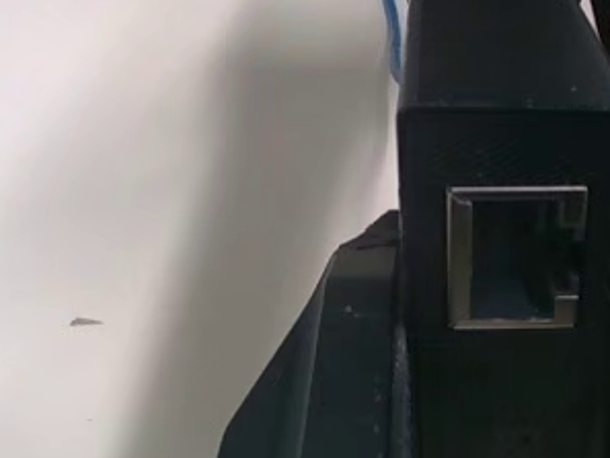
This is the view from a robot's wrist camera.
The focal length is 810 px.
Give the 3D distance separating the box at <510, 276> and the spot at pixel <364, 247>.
1.7cm.

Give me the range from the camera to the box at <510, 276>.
6.7cm.

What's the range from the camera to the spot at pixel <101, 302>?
19.3cm.

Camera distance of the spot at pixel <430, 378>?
7.3cm.

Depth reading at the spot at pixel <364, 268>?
7.5cm.

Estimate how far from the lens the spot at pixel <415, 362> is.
7.2cm.

